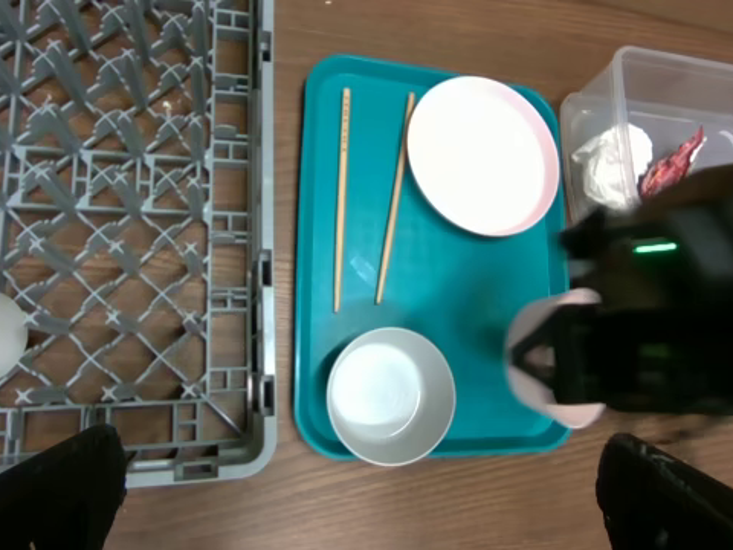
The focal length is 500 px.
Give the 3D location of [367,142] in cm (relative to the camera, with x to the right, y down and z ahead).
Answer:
(0.1, -14.1, 53.2)

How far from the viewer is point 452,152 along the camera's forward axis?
0.552 meters

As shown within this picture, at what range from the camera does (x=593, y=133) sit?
1.831 ft

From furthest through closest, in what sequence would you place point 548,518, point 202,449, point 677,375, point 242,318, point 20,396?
point 548,518
point 242,318
point 202,449
point 20,396
point 677,375

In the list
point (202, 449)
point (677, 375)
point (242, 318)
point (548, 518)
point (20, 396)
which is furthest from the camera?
point (548, 518)

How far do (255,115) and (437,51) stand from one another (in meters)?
0.271

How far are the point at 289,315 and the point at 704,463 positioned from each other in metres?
0.512

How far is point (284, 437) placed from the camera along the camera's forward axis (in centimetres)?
45.5

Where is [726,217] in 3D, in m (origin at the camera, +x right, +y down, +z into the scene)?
(0.166, -0.026, 0.228)

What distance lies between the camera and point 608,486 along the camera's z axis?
0.304 feet

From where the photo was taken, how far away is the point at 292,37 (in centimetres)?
53.5

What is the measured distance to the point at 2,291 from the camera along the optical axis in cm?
40.0

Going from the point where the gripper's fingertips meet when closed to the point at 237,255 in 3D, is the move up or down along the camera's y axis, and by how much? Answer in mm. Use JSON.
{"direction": "up", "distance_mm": 52}

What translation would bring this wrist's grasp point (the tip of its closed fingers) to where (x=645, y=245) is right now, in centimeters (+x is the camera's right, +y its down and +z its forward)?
(14.6, -4.9, 16.1)

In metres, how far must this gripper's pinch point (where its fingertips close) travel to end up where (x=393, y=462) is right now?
0.359

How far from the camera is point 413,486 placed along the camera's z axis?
480mm

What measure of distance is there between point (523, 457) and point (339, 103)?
1.380 feet

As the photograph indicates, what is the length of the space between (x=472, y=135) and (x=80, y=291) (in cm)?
42.8

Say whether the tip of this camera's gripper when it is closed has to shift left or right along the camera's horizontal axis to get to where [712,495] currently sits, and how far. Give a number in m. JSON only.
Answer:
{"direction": "right", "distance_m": 0.049}

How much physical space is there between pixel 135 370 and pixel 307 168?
247 mm

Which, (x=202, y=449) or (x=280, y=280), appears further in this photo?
(x=280, y=280)

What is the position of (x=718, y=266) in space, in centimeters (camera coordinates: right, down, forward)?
(16.8, -0.4, 23.6)

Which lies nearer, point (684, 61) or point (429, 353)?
point (429, 353)

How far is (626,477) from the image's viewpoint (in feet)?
0.282

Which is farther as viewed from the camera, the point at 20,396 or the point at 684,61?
the point at 684,61

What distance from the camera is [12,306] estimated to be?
0.376 metres

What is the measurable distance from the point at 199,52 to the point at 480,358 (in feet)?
1.374
